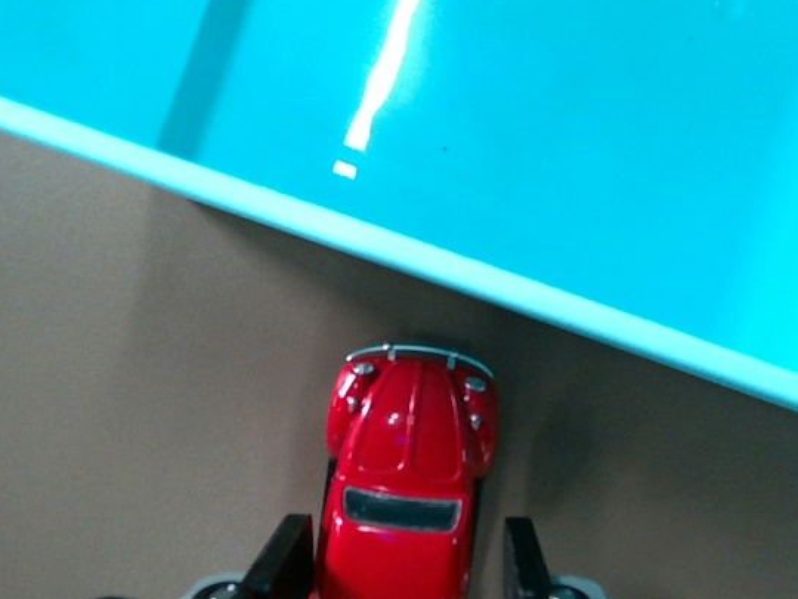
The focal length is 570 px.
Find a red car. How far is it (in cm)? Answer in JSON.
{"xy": [411, 413], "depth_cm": 14.4}
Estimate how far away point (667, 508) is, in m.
0.187
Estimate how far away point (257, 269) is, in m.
0.189
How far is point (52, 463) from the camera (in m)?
0.190
